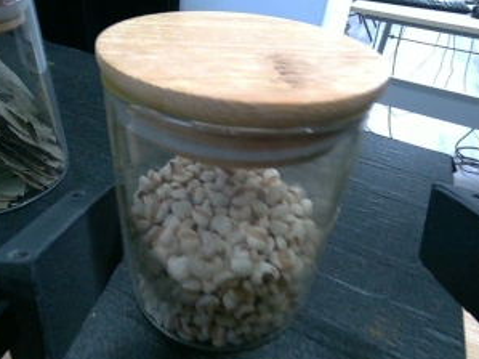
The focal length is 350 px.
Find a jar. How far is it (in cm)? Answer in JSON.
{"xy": [241, 90], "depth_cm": 6.2}
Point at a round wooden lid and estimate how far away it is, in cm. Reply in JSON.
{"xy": [229, 69], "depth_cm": 6.9}
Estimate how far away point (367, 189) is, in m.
0.177
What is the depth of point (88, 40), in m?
1.441
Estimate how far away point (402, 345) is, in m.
0.112
